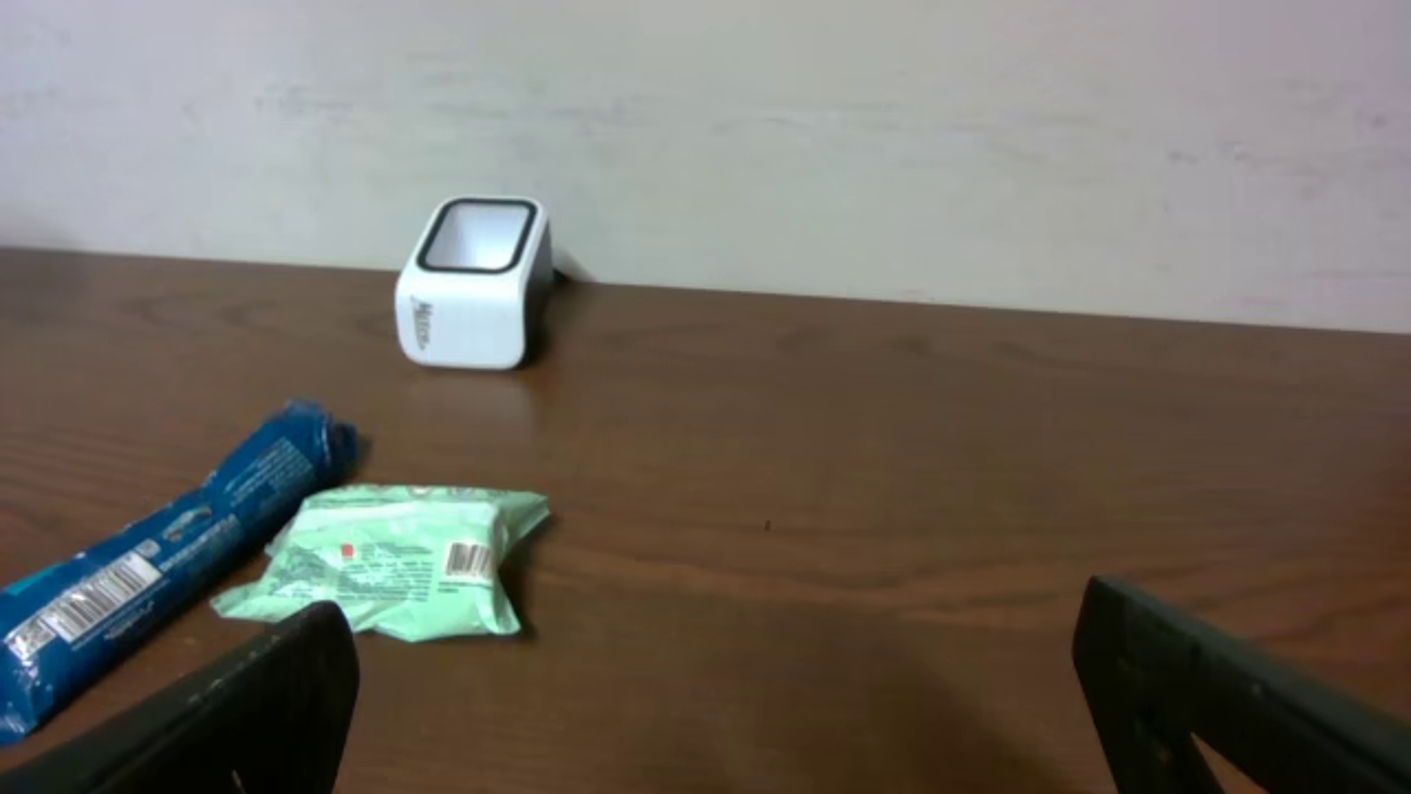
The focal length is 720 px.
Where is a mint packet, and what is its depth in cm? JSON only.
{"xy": [389, 550], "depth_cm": 30.0}
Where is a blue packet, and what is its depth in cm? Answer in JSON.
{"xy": [91, 605], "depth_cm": 27.8}
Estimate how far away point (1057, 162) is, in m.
0.550
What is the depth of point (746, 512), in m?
0.376
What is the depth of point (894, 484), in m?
0.398
